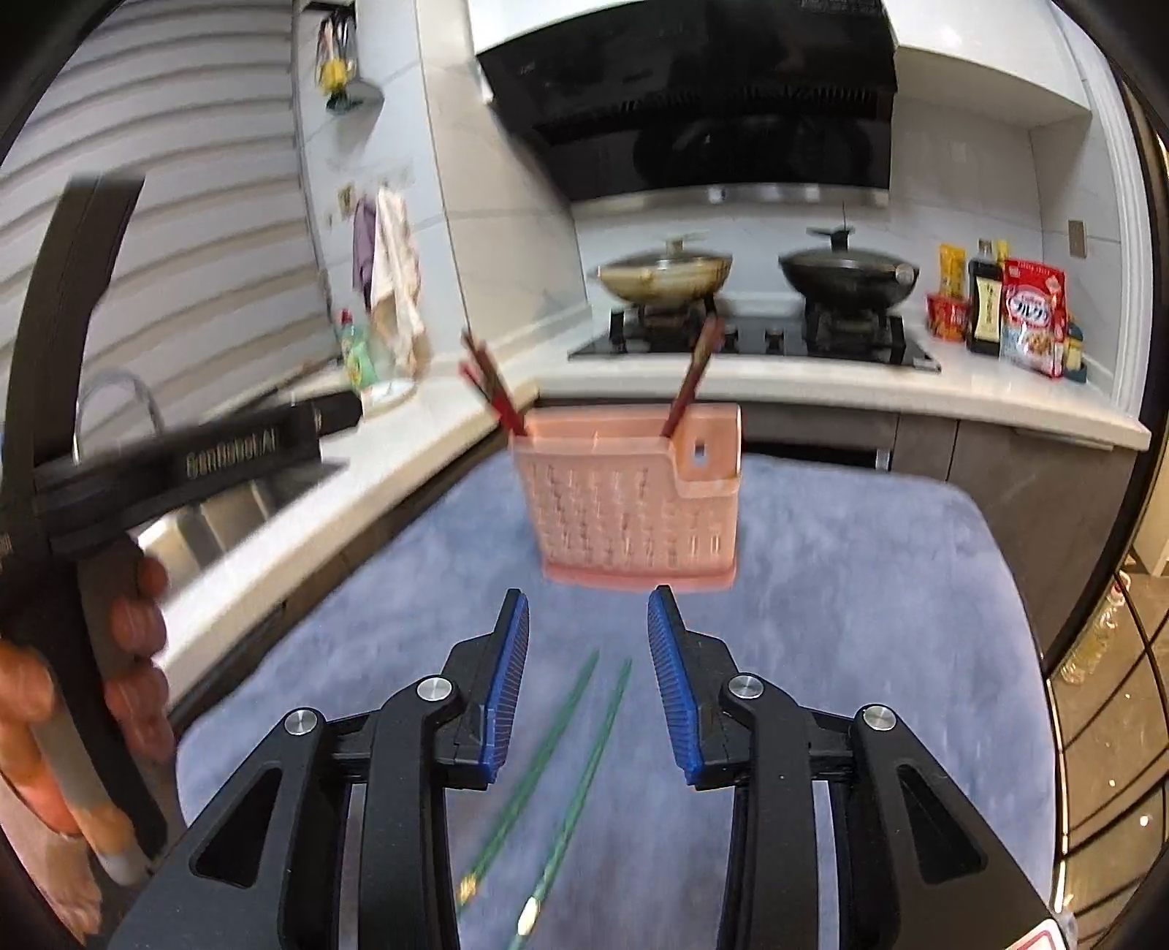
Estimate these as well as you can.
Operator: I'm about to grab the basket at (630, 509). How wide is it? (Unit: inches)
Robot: approx. 7.0 inches
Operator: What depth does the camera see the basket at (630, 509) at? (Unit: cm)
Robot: approx. 36.3 centimeters
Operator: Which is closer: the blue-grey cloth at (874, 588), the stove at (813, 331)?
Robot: the blue-grey cloth
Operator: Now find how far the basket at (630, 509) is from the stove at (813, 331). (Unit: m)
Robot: approx. 0.740 meters
